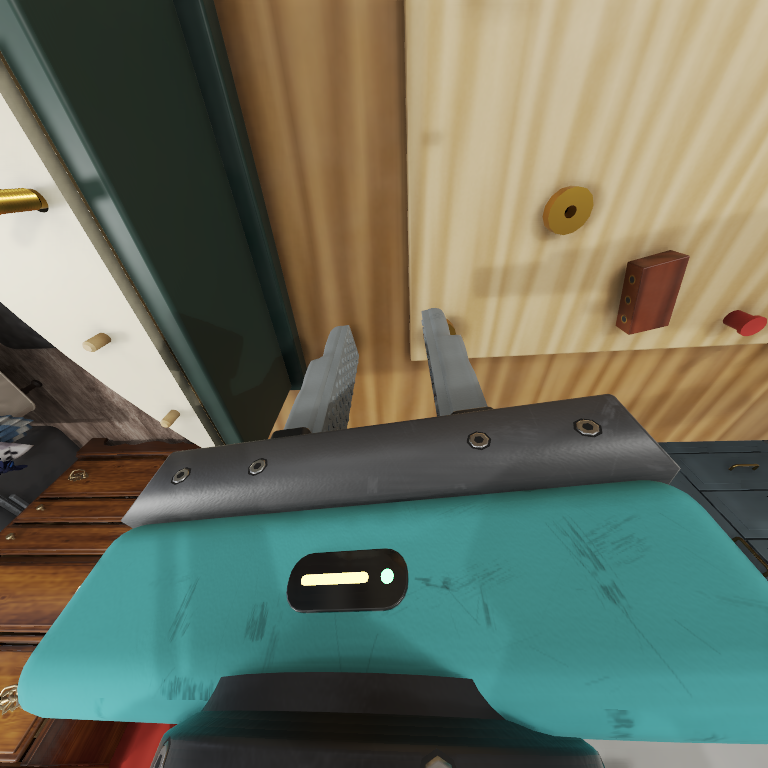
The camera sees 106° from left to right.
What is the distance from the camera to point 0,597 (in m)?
1.027

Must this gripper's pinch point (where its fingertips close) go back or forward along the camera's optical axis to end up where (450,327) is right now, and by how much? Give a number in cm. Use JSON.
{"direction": "forward", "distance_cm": 6.5}

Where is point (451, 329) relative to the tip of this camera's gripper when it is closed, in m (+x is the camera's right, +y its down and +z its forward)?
(0.049, -0.015, 0.066)

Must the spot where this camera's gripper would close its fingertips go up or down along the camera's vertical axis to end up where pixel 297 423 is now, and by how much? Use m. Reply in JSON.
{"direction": "down", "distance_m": 0.039}

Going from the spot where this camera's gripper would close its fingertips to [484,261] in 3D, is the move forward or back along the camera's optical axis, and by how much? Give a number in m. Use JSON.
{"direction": "forward", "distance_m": 0.046}

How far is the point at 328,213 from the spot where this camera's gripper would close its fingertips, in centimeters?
10.1

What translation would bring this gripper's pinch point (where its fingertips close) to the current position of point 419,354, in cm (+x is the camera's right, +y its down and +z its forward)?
(2.8, 0.1, 9.2)

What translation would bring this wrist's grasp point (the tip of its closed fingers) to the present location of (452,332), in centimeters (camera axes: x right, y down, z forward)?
(5.0, -1.3, 6.8)

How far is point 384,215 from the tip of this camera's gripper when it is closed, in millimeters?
92

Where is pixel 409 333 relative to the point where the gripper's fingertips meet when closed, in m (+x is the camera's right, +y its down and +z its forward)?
(0.019, -0.016, 0.089)

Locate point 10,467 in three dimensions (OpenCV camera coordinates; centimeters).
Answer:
(-146.5, 32.7, 111.6)

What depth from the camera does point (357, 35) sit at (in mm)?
141

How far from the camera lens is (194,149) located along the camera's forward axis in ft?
0.445

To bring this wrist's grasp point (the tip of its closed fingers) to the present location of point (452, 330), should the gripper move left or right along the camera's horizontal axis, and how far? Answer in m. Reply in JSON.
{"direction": "right", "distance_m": 0.050}

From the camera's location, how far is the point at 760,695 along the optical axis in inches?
1.13

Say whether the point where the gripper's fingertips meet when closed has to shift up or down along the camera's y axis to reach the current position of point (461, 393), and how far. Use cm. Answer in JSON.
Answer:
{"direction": "down", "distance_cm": 2.9}

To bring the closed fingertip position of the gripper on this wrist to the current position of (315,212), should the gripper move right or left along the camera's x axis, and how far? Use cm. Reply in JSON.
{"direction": "left", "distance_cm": 4.7}
